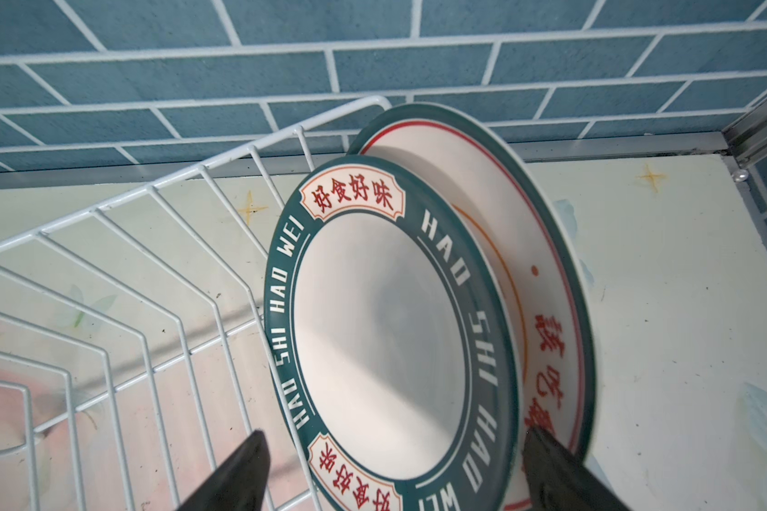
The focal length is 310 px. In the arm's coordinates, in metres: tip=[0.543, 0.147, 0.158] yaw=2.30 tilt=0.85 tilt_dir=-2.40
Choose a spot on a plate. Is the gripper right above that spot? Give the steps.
Plate: pixel (426, 137)
Going straight down, the gripper lands at: (390, 428)
Error right in the picture ≈ 0.015 m
Error up in the picture ≈ 0.103 m
Picture right, in the arm's axes = (cos(yaw), sin(yaw)) = (cos(2.30), sin(2.30)) = (-0.666, 0.746)
Picture up, in the arm's axes = (-sin(yaw), cos(yaw)) = (-0.746, -0.666)
Move = error right × picture right + error up × picture up = 0.015 × (-0.666, 0.746) + 0.103 × (-0.746, -0.666) = (-0.087, -0.057) m
Goal = tip + move = (0.543, 0.147) + (-0.087, -0.057) = (0.456, 0.090) m
Length of the move = √((-0.087)² + (-0.057)²) = 0.104 m
Lined up (within 0.02 m)? 0.104 ≥ 0.02, so no
